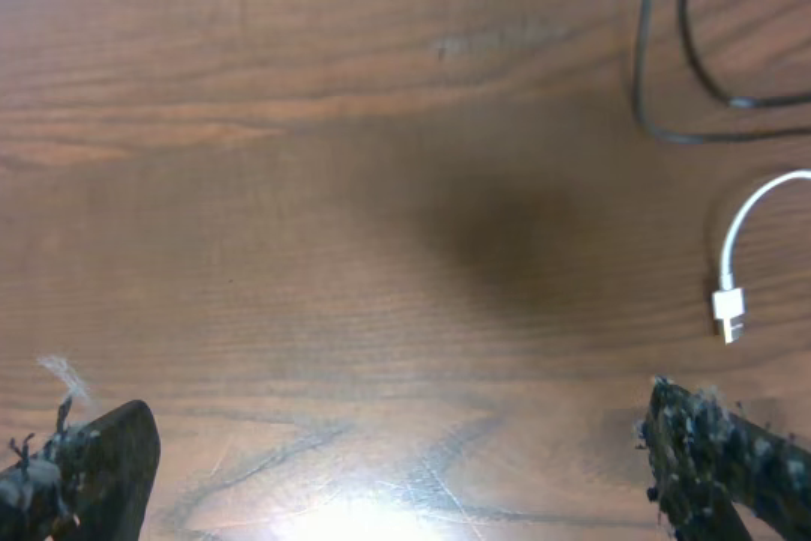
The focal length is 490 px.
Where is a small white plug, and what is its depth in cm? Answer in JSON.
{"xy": [729, 299], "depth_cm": 24.8}
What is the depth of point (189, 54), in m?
0.330
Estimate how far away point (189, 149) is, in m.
0.314
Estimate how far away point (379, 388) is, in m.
0.264
